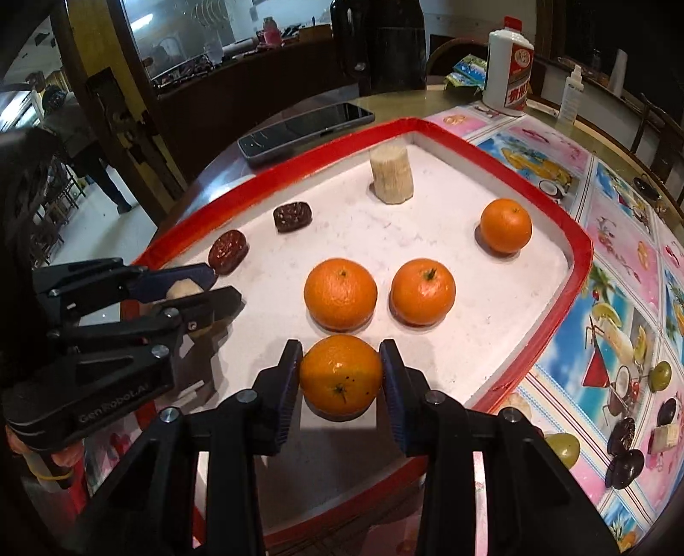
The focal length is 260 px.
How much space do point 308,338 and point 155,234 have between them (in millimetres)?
278

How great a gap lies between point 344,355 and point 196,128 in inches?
46.56

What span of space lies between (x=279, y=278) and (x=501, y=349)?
0.140m

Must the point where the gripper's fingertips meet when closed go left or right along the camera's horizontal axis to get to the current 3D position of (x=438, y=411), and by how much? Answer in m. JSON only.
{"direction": "right", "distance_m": 0.029}

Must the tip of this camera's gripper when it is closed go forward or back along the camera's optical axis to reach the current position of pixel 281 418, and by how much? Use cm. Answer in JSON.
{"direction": "back", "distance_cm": 5.6}

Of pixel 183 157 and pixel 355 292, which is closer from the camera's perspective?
pixel 355 292

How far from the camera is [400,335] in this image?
5.35 inches

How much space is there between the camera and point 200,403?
0.125m

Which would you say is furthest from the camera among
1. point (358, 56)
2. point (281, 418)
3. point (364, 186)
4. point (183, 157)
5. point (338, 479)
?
point (183, 157)

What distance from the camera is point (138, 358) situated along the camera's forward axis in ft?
0.236

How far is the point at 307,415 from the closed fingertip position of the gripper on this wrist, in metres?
0.036

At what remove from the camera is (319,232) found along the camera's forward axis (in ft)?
0.594

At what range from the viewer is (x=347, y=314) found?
0.121 meters

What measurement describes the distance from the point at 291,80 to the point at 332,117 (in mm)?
983

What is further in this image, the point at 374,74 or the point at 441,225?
the point at 374,74

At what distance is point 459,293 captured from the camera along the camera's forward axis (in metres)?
0.144

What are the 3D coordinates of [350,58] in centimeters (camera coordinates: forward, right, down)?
(35.5, 2.1, -41.1)

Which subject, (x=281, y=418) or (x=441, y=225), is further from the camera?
(x=441, y=225)

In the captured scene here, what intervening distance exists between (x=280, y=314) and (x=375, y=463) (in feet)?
0.320

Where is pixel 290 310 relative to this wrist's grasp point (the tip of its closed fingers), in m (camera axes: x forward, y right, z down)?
(0.022, -0.029, -0.019)

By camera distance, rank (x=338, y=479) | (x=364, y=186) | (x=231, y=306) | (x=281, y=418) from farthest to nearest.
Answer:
(x=364, y=186)
(x=231, y=306)
(x=338, y=479)
(x=281, y=418)

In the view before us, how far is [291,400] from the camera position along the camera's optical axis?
0.293 ft

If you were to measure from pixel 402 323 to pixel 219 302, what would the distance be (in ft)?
0.329

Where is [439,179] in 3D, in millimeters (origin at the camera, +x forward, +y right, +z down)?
(201, 85, -86)

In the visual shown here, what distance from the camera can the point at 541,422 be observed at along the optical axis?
0.321 feet

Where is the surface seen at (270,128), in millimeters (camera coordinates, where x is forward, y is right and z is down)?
(287, -88, -195)

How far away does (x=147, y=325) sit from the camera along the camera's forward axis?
3.46 inches
